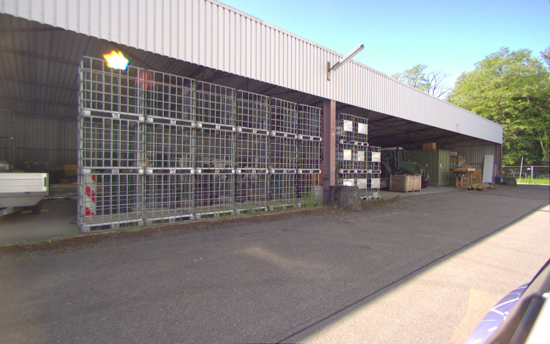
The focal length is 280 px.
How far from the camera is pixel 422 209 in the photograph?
9.88 metres

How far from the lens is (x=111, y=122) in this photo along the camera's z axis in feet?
22.2

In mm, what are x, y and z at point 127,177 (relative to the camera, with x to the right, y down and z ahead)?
(-3618, 216, 7147)

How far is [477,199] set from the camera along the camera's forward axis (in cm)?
1323

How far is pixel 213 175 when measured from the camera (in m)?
8.86

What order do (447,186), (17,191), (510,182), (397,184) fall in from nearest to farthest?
(17,191)
(397,184)
(447,186)
(510,182)

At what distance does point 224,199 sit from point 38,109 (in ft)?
47.3

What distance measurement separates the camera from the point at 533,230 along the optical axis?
6.90m

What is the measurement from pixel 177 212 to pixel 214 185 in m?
1.18

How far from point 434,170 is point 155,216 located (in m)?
22.3

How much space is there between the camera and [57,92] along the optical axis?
43.7ft

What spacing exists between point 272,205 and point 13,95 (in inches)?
535

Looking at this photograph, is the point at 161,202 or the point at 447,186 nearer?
the point at 161,202

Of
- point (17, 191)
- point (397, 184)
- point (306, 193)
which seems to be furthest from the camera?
point (397, 184)

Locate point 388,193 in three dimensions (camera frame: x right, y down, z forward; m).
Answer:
(6.38, 1.28, 15.48)

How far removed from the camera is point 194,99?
736 cm

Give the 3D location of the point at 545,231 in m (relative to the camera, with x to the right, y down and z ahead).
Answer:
(6.54, 1.43, 6.78)

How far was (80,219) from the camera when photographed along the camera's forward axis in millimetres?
6117

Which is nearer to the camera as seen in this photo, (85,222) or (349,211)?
(85,222)

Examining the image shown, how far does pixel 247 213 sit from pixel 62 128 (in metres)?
15.3

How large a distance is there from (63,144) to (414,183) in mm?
21178

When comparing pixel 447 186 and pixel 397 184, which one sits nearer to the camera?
pixel 397 184

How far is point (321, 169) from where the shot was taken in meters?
10.4
